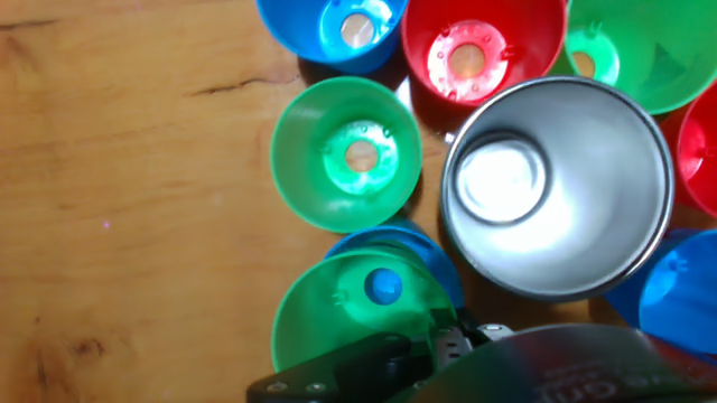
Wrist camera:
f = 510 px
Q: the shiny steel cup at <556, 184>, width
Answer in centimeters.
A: About 9.2 centimeters
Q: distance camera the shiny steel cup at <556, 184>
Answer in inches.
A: About 12.8 inches
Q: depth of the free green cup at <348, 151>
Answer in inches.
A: About 13.5 inches
